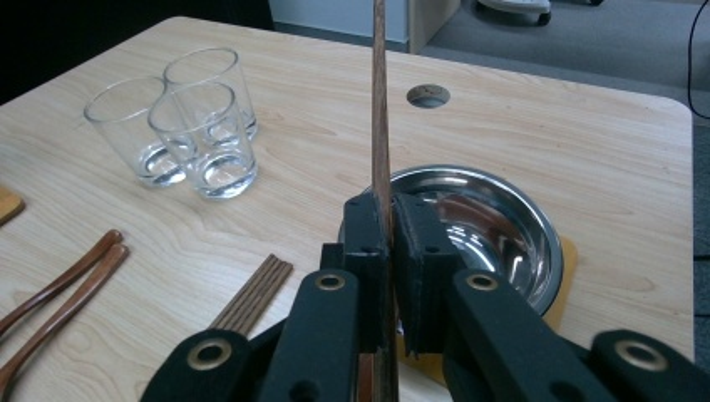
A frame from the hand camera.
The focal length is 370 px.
what's the real distance pixel (174, 168) to pixel (531, 56)

Taking depth into account, pixel (174, 168) and pixel (531, 56) are 1603 mm apart.

For this image, determine the depth of pixel (174, 168).

Pixel (174, 168) is at a depth of 360 mm.

Where along the depth axis is pixel (479, 193), counting from the camera?

Pixel (479, 193) sits 263 mm from the camera.

the depth at pixel (439, 148)?

The camera is separated from pixel (439, 148) by 360 mm.

Which one is deeper in the image, pixel (583, 312) or pixel (531, 56)?

Of pixel (531, 56) and pixel (583, 312), the camera is farther from pixel (531, 56).

What depth would a depth sensor at the camera report for pixel (483, 211)?

The camera depth at pixel (483, 211) is 264 mm.

